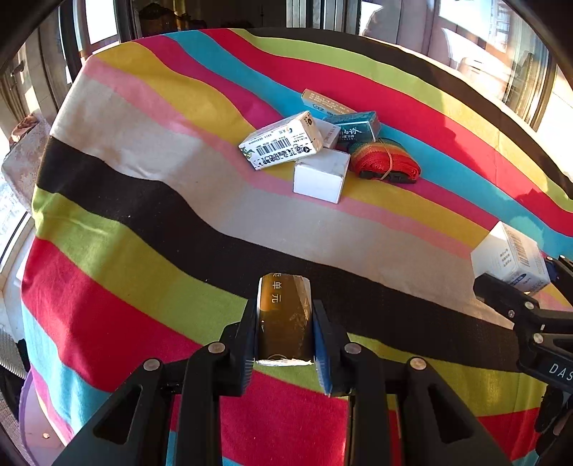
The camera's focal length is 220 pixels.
Which is closer: the beige box at pixel x=322, y=100, the barcoded white carton?

the barcoded white carton

Which is closer: the plain white box at pixel x=321, y=176, the small golden-brown pack?

the small golden-brown pack

gripper aperture needed for the plain white box at pixel x=321, y=176?

roughly 0.042 meters

Find the real distance, not the image one, between the beige box at pixel x=322, y=100 and the teal box at pixel x=355, y=125.

Best guess: 0.062 meters.

Report the depth value at the rolled rainbow strap.

Roughly 0.192 meters from the viewpoint.

